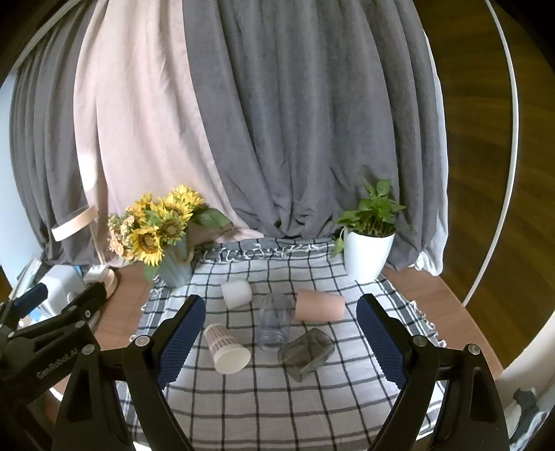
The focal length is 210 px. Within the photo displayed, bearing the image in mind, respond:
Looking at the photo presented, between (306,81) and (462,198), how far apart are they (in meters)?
0.509

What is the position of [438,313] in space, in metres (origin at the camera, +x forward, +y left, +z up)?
(0.427, -0.419, -0.199)

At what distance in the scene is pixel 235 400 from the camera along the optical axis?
29.6cm

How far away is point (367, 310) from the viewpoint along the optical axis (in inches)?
3.78

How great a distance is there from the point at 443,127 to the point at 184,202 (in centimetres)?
73.2

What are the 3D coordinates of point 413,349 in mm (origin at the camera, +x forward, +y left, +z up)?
(63, -52, -43)

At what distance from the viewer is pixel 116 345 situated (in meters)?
0.370

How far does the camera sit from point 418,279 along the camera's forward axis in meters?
0.552

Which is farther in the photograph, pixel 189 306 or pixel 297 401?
pixel 297 401

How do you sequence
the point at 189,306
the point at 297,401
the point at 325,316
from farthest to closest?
1. the point at 325,316
2. the point at 297,401
3. the point at 189,306

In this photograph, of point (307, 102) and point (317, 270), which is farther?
point (317, 270)

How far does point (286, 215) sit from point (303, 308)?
31.9cm

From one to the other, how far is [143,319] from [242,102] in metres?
0.627

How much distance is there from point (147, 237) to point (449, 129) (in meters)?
0.822

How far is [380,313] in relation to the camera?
87 mm

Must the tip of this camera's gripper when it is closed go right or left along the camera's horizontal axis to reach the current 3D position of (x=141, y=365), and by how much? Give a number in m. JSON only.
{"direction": "left", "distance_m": 0.051}

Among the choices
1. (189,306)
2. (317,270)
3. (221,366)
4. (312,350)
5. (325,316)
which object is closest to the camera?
(189,306)

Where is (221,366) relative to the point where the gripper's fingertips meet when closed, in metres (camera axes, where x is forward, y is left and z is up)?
(0.197, 0.109, -0.196)

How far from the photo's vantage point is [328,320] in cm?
43.5

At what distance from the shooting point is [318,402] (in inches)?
11.36

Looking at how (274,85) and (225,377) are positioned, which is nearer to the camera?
(225,377)

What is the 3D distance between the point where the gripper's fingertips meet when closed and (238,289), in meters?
0.390

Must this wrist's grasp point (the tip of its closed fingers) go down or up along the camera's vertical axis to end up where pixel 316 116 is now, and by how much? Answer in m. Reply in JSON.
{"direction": "up", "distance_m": 0.335}

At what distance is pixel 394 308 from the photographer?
46.1cm

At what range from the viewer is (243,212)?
0.721m

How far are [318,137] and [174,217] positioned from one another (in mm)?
399

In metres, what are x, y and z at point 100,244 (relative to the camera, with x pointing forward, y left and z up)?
(0.601, 0.689, -0.023)
